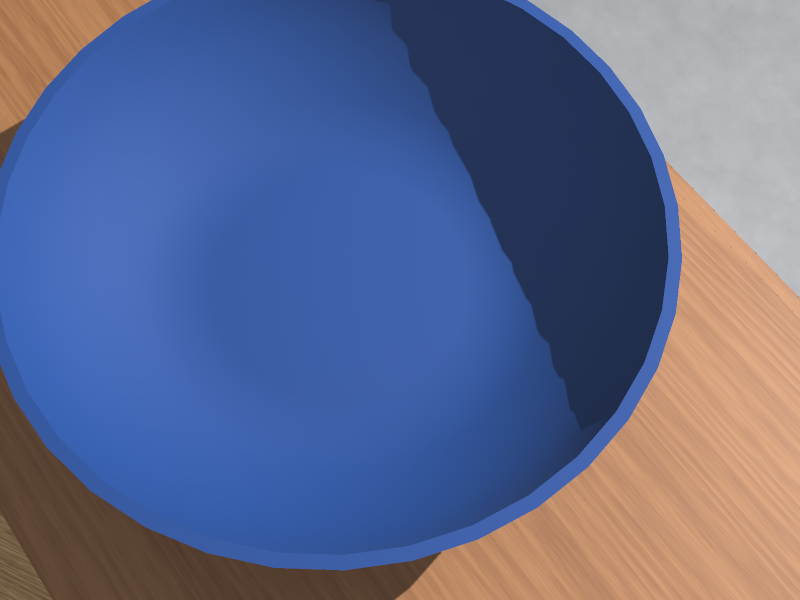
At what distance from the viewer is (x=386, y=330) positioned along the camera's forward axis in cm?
27.1

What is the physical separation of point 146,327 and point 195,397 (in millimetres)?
22

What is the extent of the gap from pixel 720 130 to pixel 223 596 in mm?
1697

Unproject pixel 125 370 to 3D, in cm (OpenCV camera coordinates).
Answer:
(-6.4, 1.6, 25.7)

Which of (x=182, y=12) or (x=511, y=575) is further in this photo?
(x=182, y=12)

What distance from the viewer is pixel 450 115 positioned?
0.951ft

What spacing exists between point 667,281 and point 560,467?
0.049 metres

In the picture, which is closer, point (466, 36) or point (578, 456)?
point (578, 456)

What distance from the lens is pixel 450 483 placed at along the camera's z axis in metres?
0.242

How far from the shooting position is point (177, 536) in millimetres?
218

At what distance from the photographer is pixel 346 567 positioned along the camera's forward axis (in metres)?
0.215

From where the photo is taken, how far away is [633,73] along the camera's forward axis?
1.858 meters

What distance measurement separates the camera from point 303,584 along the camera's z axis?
0.817ft

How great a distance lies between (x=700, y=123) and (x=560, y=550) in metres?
1.666

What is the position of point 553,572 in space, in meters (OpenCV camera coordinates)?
(0.035, 0.062, 0.250)

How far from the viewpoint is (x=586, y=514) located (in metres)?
0.256

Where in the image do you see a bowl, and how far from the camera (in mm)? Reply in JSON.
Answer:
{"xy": [333, 271], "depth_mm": 278}

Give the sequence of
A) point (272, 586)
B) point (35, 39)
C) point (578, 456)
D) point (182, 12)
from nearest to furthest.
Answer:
point (578, 456), point (272, 586), point (182, 12), point (35, 39)
